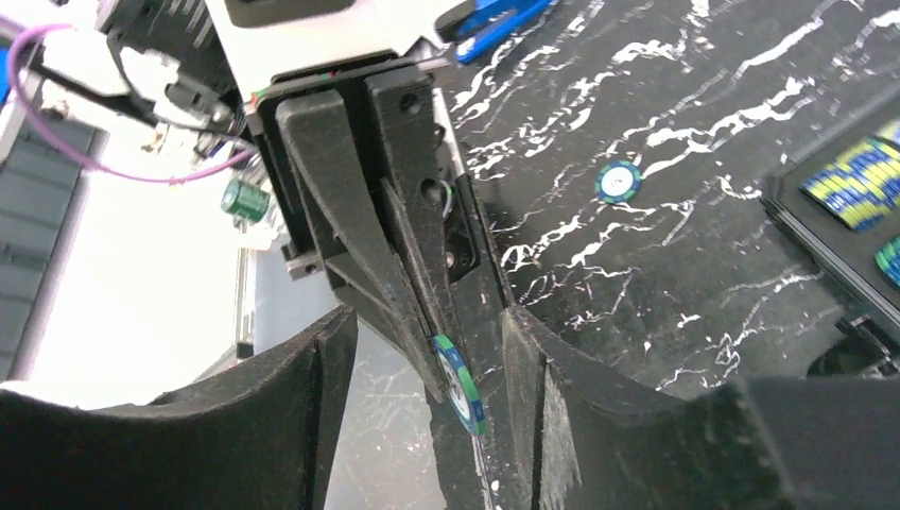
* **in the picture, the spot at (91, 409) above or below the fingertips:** below
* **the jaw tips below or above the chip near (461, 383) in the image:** above
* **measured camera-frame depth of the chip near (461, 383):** 15.7 cm
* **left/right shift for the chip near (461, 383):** right 1.1 cm
